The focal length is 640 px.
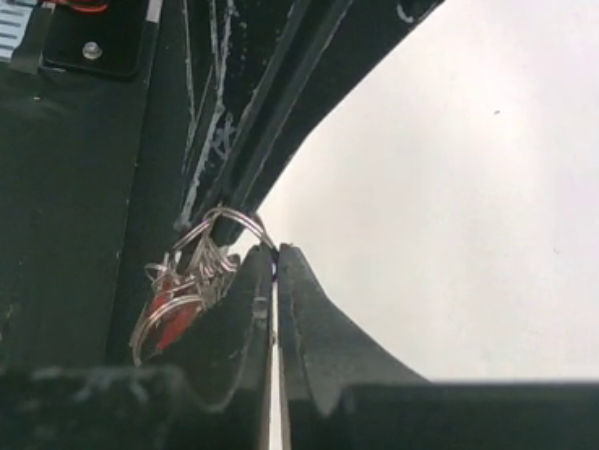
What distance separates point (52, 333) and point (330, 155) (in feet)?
0.800

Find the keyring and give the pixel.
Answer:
[228, 223]

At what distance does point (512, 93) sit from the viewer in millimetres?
593

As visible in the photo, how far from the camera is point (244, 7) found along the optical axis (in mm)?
123

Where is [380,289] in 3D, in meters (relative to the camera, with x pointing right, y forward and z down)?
(0.058, 0.463, 0.046)

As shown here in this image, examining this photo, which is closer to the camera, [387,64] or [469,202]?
[469,202]

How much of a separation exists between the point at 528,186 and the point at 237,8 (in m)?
0.473

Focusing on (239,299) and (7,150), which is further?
(7,150)

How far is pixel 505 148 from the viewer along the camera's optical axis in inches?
22.03

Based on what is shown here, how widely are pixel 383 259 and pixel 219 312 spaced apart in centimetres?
37.8

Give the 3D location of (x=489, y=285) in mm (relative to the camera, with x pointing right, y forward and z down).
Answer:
(145, 492, 45)

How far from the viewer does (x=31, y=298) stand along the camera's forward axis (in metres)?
0.387

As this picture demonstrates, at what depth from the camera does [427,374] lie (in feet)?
1.458

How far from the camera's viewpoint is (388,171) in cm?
51.2

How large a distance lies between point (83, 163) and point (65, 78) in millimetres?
74

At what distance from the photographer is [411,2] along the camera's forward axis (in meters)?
0.125

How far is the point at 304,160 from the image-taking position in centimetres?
49.4

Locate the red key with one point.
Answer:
(176, 314)

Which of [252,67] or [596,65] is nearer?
[252,67]
